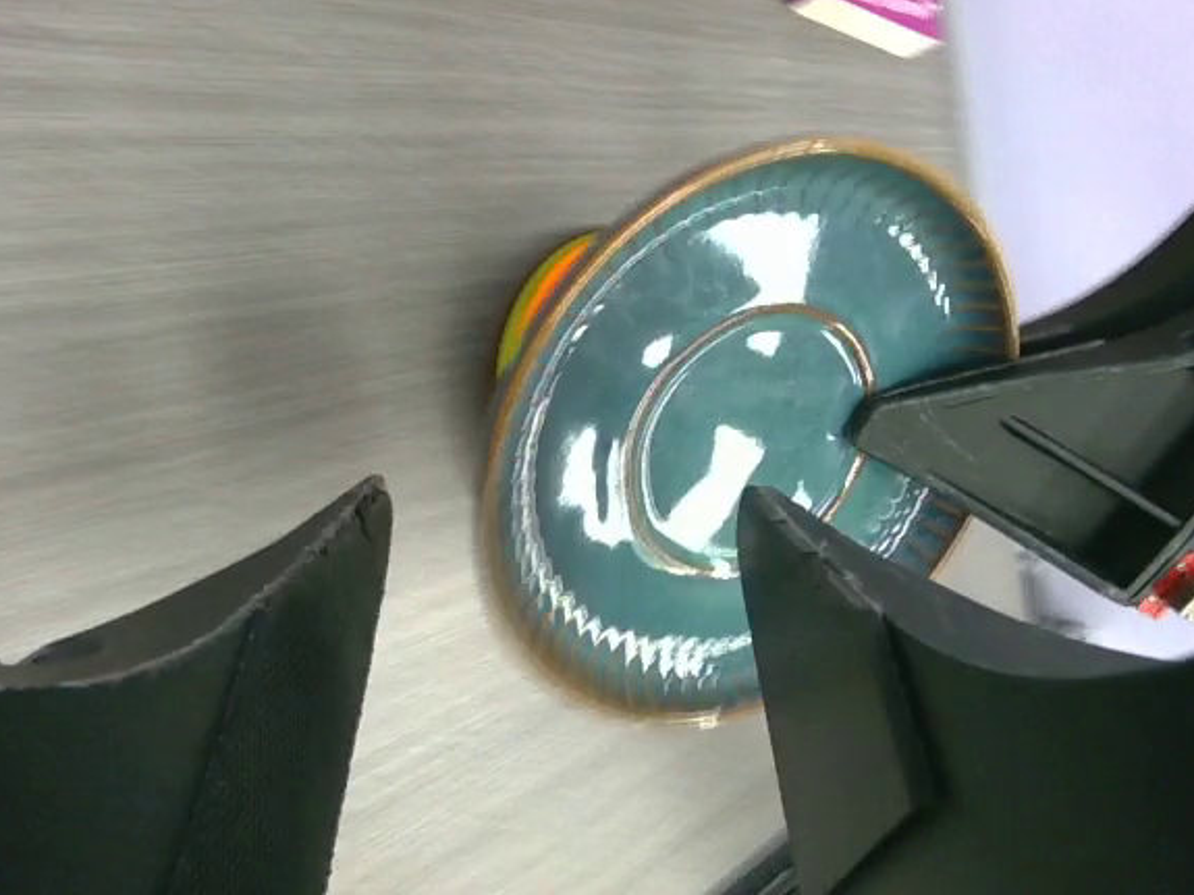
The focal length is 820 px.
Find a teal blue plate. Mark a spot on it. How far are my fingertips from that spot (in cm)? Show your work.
Where the fingertips would meet: at (571, 501), depth ≈ 14.9 cm
Teal blue plate: at (806, 277), depth ≈ 18.2 cm
Ahead = object depth - fingertip depth = 18.2 - 14.9 = 3.3 cm
Right of the fingertips ≈ 5.2 cm
Down from the fingertips ≈ -4.6 cm
Straight-line distance = √(ahead² + right² + down²) = √(3.3² + 5.2² + (-4.6)²) = 7.7 cm
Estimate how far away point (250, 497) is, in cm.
27.8
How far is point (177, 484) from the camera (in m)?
0.264
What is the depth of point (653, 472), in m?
0.187
